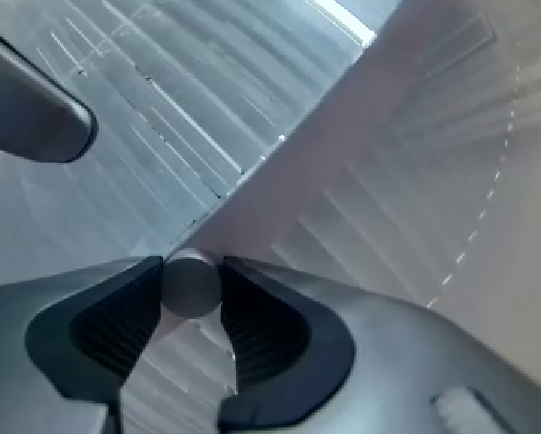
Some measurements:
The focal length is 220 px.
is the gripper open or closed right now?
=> it's closed on a small round thing.
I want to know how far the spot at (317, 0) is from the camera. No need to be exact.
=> About 14 centimeters
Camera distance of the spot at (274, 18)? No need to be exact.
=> About 14 centimeters
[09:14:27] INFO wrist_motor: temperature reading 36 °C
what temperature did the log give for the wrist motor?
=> the log gave 36 °c for the wrist motor.
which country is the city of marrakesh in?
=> morocco
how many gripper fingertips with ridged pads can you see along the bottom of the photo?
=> two of them
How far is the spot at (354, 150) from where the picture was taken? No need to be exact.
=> About 16 centimeters
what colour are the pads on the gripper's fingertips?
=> the pads are black.
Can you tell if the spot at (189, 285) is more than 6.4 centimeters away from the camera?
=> Yes
